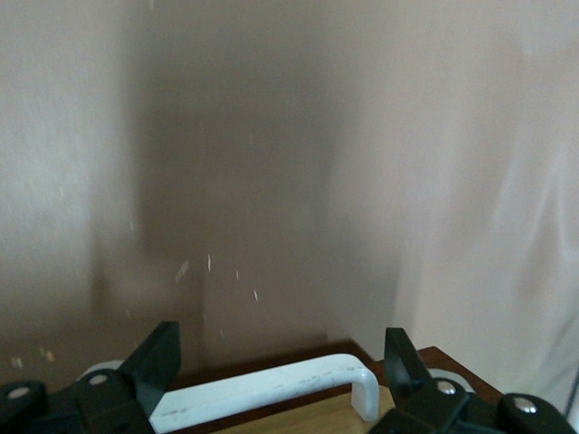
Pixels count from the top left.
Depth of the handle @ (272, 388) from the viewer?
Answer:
19 cm
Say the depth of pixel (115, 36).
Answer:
22 cm
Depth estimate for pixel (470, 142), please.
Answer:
35 cm
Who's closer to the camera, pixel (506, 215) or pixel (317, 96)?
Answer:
Pixel (317, 96)
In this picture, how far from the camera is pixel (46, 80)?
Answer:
21 cm
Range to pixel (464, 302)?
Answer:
40 cm
